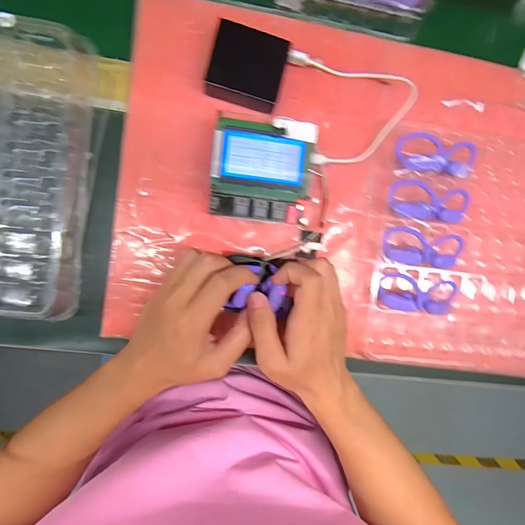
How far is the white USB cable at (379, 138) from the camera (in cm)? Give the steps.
Edge pixels: (288, 54), (416, 99)
Actual size ≈ 13.6 cm
Size in pixels = sqrt((416 - 288)^2 + (99 - 54)^2) = 136 px
Focal length ≈ 340 px
Distance from the camera = focal length * actual size / size in pixels = 340 * 13.6 / 136 = 34.0 cm
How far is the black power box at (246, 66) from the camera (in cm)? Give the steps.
Edge pixels: (257, 29), (235, 104)
Actual size ≈ 7.6 cm
Size in pixels = sqrt((257 - 235)^2 + (104 - 29)^2) = 78 px
Distance from the camera = focal length * actual size / size in pixels = 340 * 7.6 / 78 = 33.1 cm
